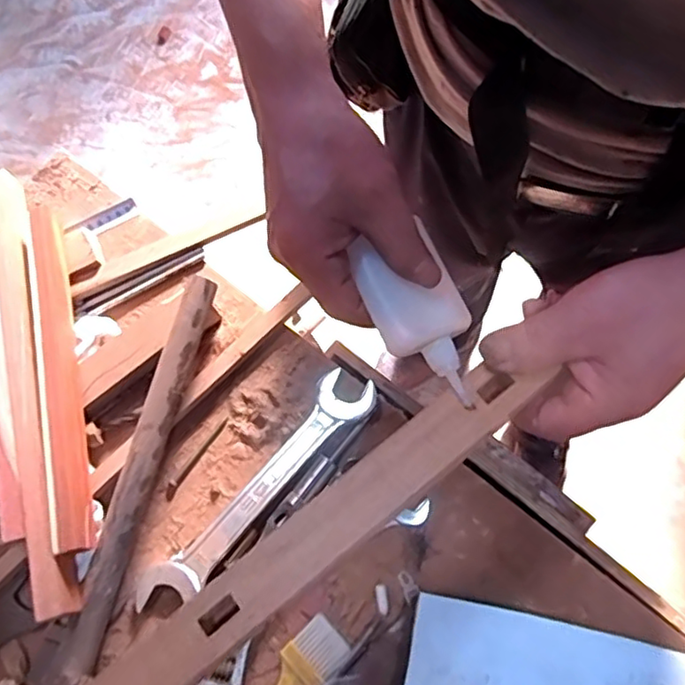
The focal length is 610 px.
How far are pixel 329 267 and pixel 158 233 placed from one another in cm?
33.6

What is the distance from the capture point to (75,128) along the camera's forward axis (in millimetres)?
1438

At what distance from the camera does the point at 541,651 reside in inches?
18.22

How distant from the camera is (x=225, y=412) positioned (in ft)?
1.77

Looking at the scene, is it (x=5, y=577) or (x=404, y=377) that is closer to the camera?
(x=5, y=577)

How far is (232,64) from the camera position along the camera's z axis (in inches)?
58.02

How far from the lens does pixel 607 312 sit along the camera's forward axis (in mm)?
297

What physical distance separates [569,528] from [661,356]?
1.104 feet

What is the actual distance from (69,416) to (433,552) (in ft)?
1.04

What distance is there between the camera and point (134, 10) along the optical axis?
5.015ft

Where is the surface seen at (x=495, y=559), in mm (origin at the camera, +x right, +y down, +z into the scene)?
(122, 174, 495)

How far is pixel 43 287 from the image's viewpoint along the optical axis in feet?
1.77

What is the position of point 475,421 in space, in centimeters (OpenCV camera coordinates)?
(6.9, 4.0, 31.7)

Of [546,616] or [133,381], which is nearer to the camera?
[546,616]

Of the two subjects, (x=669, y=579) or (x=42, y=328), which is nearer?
(x=42, y=328)

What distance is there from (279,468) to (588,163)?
32.5cm

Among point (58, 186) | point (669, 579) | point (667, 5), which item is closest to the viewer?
point (667, 5)

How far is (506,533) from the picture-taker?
1.644ft

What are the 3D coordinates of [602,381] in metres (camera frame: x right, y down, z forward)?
(0.128, 0.019, 0.304)

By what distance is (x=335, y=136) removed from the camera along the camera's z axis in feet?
0.98

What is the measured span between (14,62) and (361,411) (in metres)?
1.48

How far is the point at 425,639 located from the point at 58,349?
1.239 ft

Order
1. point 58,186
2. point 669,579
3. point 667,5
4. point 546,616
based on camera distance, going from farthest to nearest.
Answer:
point 669,579 > point 58,186 > point 546,616 > point 667,5
